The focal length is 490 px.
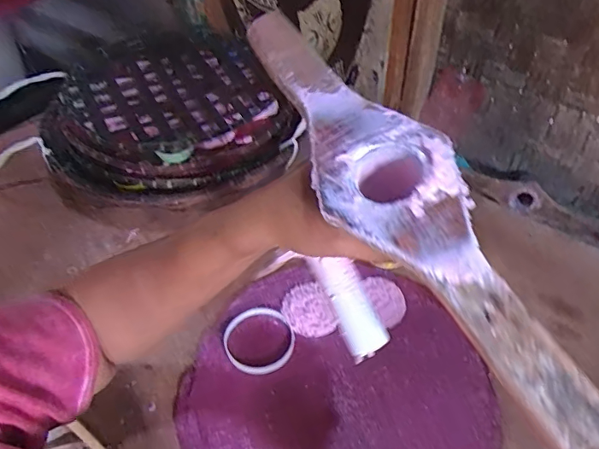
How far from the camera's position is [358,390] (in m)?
0.59

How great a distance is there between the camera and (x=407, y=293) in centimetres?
69.5

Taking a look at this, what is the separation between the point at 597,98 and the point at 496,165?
0.731 feet

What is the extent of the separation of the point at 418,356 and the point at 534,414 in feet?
1.46

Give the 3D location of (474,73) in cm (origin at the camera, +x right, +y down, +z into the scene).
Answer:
(32.5, -28.0, 90.4)

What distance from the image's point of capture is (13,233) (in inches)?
31.02

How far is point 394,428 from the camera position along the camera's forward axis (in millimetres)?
566

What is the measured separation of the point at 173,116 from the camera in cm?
76.9

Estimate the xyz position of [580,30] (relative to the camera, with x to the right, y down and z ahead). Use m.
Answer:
(0.443, -0.306, 0.767)

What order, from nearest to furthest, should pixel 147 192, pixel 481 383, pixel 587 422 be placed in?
pixel 587 422 → pixel 481 383 → pixel 147 192

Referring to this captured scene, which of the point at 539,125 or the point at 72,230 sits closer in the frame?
the point at 72,230

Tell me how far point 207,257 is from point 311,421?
0.33 metres

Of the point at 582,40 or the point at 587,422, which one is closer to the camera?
the point at 587,422

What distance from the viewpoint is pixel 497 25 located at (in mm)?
833

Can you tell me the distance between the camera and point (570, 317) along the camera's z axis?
667 mm

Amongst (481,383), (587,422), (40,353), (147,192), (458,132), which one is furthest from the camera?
(458,132)

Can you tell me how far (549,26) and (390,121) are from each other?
0.70 metres

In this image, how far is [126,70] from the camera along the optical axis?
0.85 metres

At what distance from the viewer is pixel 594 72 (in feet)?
2.58

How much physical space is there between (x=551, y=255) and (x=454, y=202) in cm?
59.2

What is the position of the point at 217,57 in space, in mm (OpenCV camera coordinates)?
(-158, -322, 938)

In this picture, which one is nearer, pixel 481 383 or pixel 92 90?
pixel 481 383

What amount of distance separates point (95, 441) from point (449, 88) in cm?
83.1
